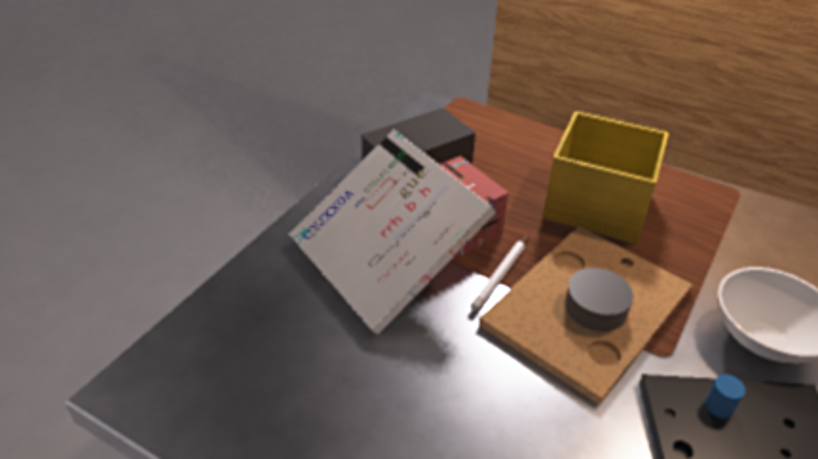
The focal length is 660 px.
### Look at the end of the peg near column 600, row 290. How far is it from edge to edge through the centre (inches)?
2.1 inches.

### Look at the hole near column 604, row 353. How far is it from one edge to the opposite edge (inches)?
1.0 inches.

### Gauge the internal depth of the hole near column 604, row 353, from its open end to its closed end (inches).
0.2 inches.

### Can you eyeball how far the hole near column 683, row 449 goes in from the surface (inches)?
0.3 inches.

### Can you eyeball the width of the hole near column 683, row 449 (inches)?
0.6 inches.

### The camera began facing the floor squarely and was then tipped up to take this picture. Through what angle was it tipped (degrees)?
49°.

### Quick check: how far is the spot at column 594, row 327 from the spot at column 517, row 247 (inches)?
4.4 inches.

